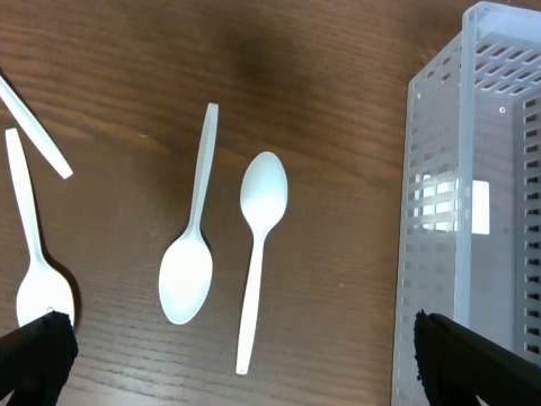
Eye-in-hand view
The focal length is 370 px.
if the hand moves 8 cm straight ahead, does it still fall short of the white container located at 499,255 Yes.
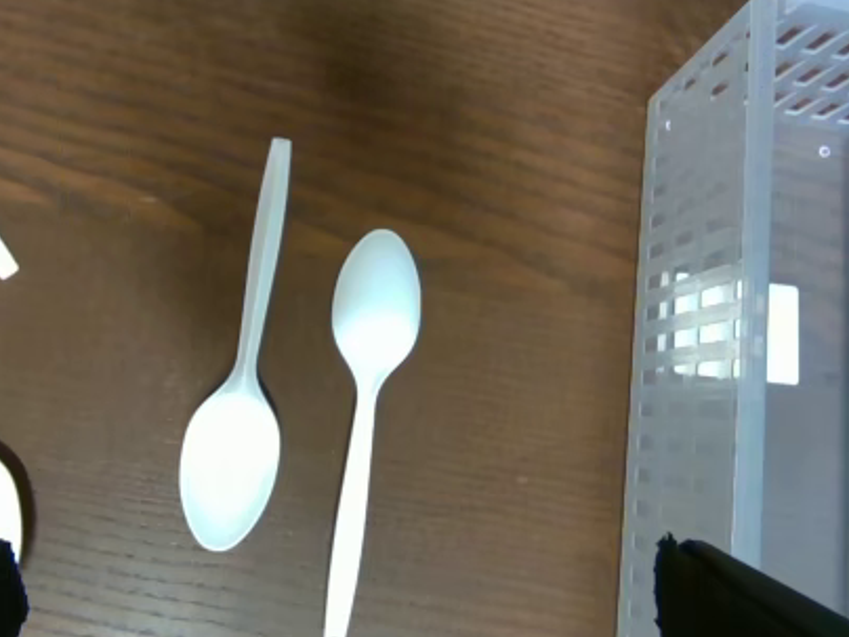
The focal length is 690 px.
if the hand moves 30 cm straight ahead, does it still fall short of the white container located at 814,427 No.
